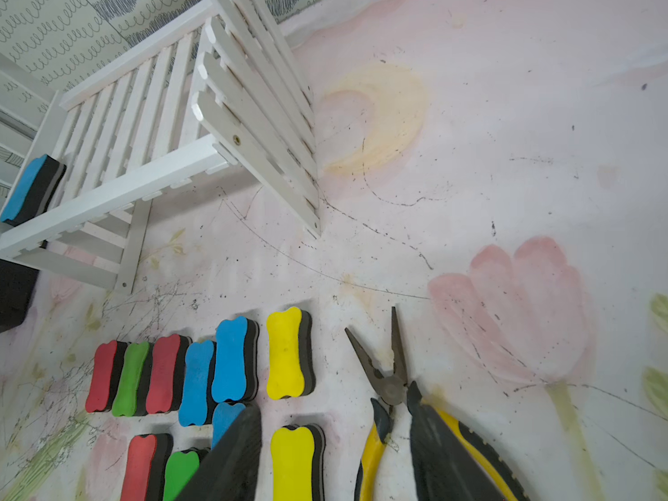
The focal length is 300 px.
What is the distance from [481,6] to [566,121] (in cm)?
18.0

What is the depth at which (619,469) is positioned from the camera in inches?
6.90

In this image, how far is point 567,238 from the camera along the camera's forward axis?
8.95 inches

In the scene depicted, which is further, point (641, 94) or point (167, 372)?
point (167, 372)

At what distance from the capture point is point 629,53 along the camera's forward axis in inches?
10.14

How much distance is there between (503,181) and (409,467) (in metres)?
0.225

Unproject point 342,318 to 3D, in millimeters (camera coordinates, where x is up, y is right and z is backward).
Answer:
(-58, 8, -276)

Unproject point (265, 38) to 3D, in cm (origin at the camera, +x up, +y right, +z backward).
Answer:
(19.7, -6.8, -30.1)

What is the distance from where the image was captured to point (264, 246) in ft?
1.134

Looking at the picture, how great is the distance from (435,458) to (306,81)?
17.48 inches

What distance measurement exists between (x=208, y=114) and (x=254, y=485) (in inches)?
6.97

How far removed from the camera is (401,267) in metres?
0.271

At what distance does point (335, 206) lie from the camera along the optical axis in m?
0.325

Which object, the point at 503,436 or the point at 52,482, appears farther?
the point at 52,482

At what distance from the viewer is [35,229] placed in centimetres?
26.9

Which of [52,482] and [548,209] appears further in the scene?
[52,482]

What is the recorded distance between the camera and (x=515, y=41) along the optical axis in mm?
308

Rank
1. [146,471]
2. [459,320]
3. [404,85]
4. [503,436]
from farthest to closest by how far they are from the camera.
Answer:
[404,85]
[146,471]
[459,320]
[503,436]

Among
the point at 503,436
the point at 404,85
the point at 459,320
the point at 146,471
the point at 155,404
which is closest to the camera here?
the point at 503,436

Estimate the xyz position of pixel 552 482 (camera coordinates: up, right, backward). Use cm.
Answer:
(-13.1, 13.2, -18.4)

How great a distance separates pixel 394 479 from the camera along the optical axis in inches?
8.49

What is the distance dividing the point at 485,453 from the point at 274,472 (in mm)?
152

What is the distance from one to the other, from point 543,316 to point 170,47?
0.414m
